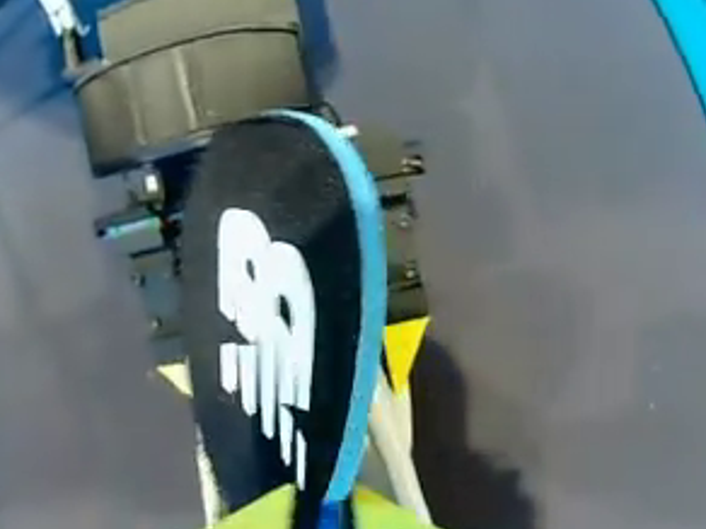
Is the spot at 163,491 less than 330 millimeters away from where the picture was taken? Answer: yes
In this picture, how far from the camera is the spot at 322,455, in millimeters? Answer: 103
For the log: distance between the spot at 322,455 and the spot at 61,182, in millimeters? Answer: 269
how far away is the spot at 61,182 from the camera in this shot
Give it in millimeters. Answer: 282
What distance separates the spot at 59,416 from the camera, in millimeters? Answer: 259
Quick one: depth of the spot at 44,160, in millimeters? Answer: 286
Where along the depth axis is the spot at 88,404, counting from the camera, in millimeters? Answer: 259
